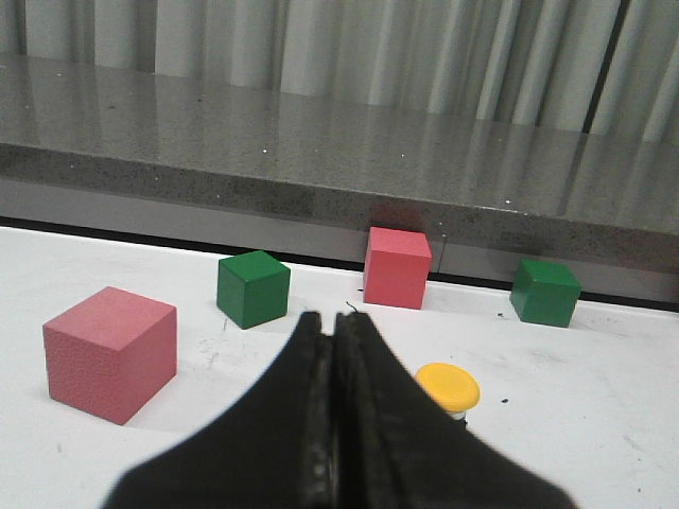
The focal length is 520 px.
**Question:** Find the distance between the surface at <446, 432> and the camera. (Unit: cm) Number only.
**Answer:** 7.2

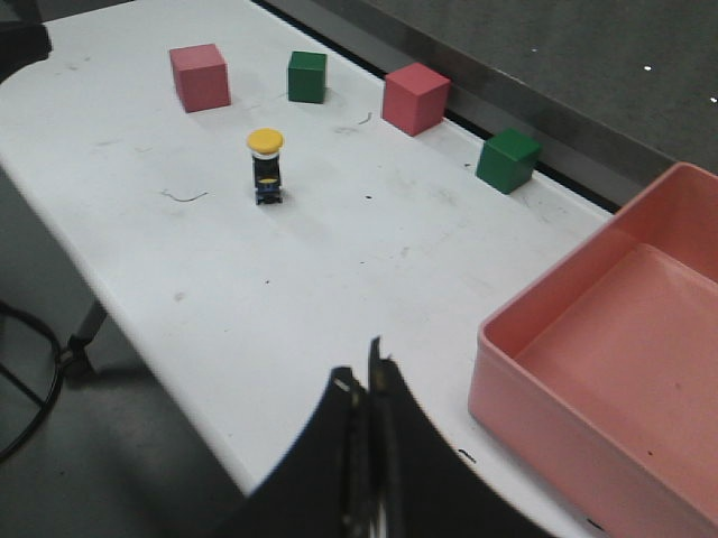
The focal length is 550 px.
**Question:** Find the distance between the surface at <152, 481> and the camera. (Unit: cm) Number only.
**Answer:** 112.8

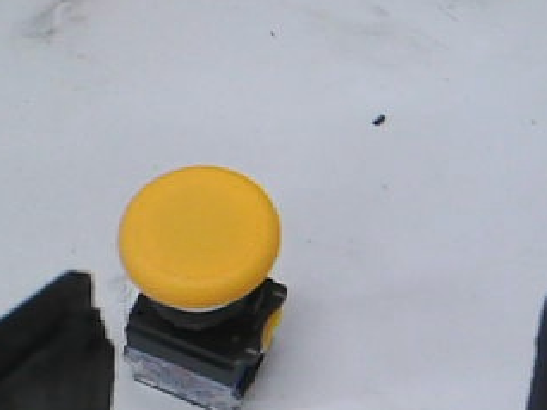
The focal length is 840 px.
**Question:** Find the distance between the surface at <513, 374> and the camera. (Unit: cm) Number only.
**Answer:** 26.5

